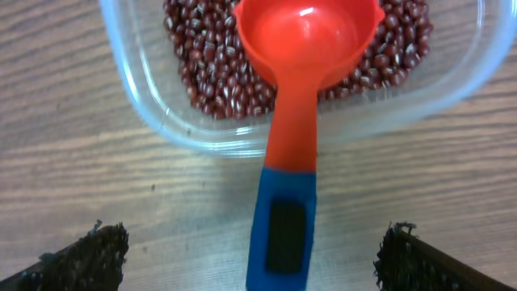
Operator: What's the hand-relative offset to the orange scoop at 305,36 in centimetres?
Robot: You'd move 2.7 centimetres right, 6.5 centimetres up and 8.5 centimetres forward.
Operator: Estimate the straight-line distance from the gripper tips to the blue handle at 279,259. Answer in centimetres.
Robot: Something like 1.1 centimetres.
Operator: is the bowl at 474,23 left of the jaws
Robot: No.
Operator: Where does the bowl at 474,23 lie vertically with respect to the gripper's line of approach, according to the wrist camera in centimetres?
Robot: 7.3 centimetres up.
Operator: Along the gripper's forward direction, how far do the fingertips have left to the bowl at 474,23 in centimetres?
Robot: Roughly 11.3 centimetres ahead of the tips.
